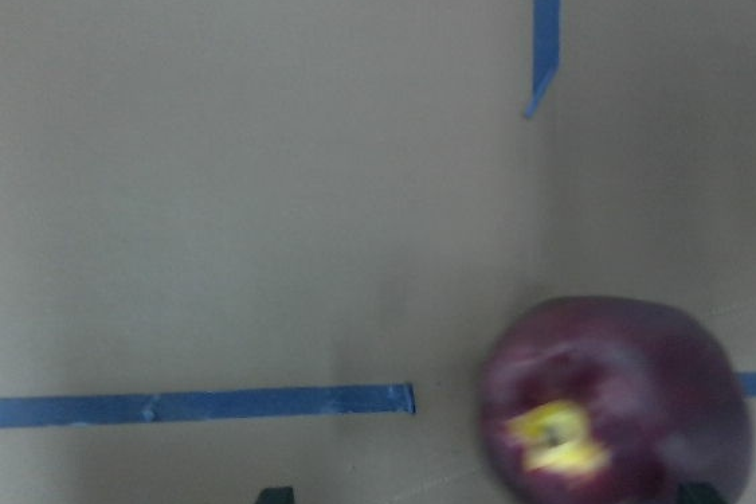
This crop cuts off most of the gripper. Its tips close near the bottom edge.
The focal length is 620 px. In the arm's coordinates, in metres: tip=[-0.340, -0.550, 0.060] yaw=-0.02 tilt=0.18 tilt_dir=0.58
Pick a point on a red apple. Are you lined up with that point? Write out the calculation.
Red apple: at (568, 446)
Spot straight below the gripper: (441, 432)
Error right in the picture ≈ 0.033 m
Error up in the picture ≈ 0.003 m
Picture right, in the arm's axes = (cos(yaw), sin(yaw)) = (cos(-0.02), sin(-0.02)) = (1.000, -0.020)
Picture up, in the arm's axes = (-sin(yaw), cos(yaw)) = (0.020, 1.000)
Move = error right × picture right + error up × picture up = 0.033 × (1.000, -0.020) + 0.003 × (0.020, 1.000) = (0.033, 0.002) m
New position = tip + move = (-0.340, -0.550) + (0.033, 0.002) = (-0.307, -0.548) m
Distance to move = √(0.033² + 0.002²) = 0.033 m
Lined up (within 0.02 m)? 0.033 ≥ 0.02, so no
